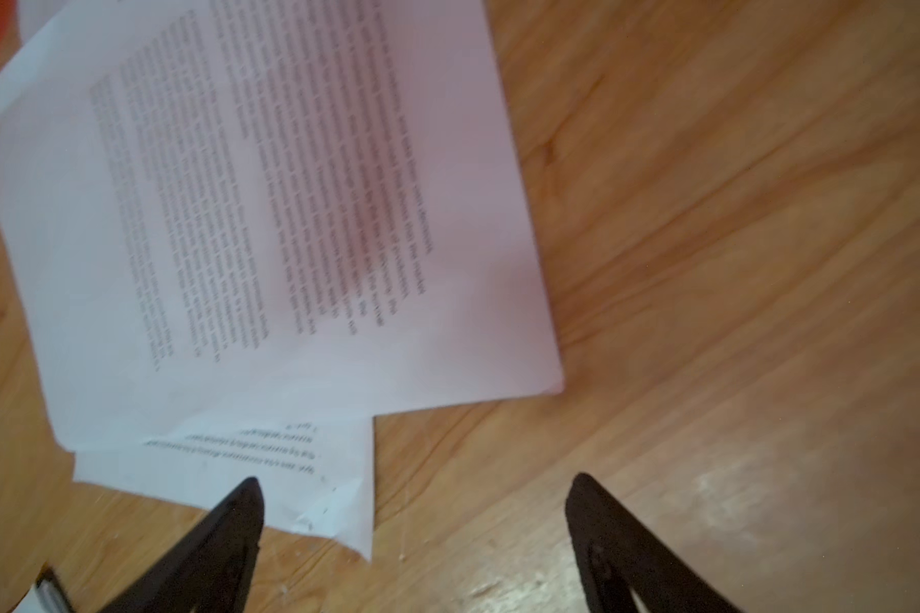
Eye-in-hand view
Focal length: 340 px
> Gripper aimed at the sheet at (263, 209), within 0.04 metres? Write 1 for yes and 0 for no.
0
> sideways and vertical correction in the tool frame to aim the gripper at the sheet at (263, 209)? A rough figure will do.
The gripper should go 0.07 metres left and 0.05 metres up.
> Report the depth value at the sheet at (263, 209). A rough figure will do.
About 0.15 metres from the camera.
